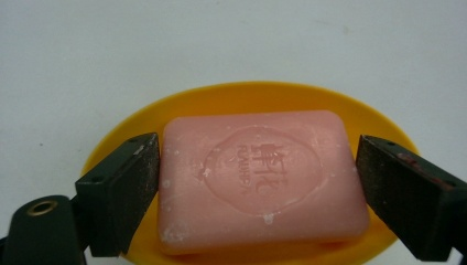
Hey, could you tell me where the pink soap bar sits relative to the gripper camera? Give me x, y, z in centimetres, with the axes defined as x forward, y left, z up.

[7.5, -0.8, -1.5]

